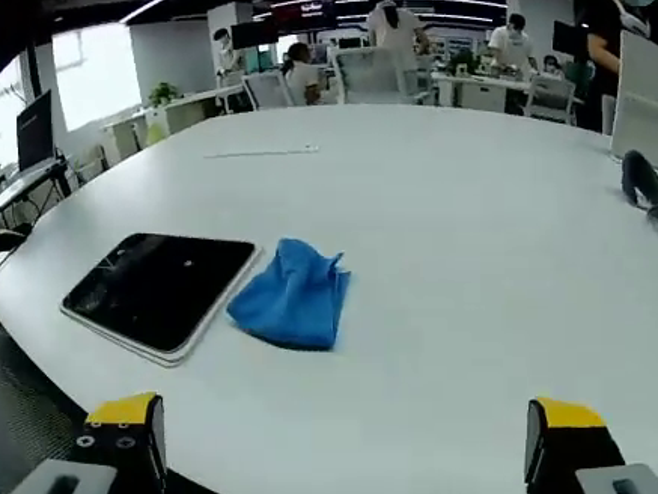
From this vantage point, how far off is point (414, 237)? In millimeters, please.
335 millimeters

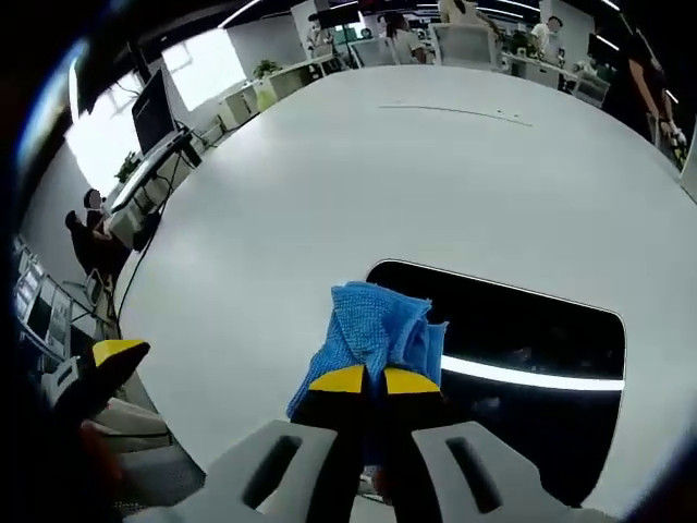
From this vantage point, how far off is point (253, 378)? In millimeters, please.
147 millimeters

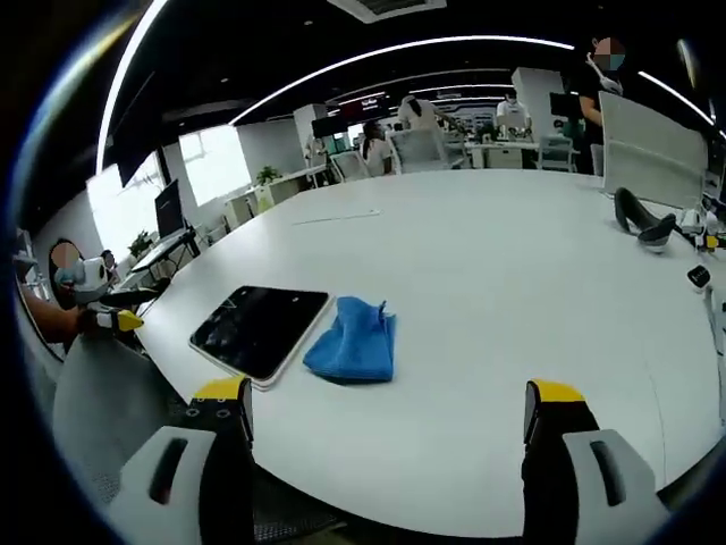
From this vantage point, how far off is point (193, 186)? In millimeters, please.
3703 millimeters

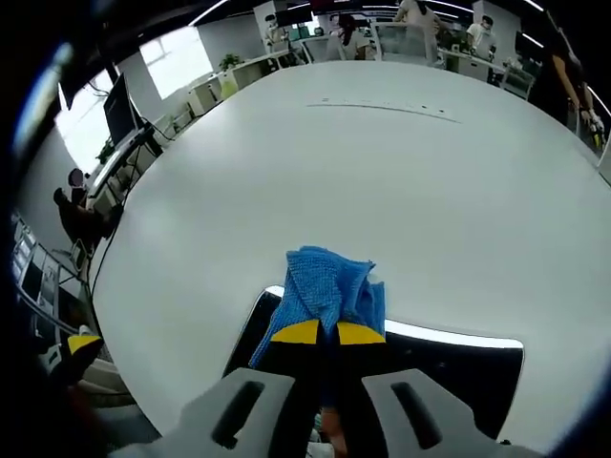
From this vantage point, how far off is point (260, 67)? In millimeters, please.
2598 millimeters

